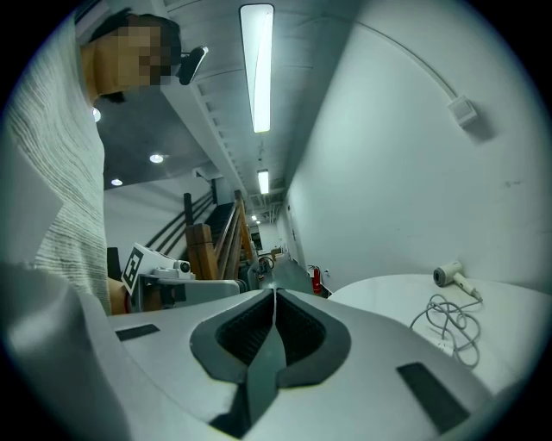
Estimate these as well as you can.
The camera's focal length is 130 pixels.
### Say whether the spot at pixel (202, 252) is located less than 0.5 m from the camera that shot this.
no

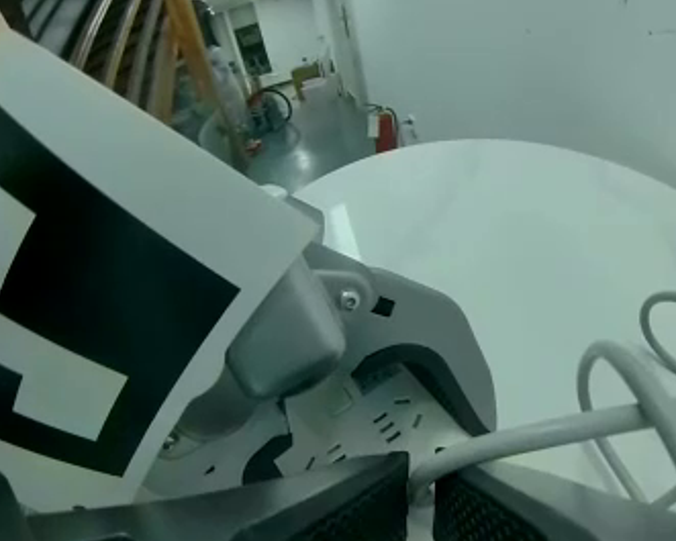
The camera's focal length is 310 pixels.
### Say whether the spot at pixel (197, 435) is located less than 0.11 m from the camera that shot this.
yes

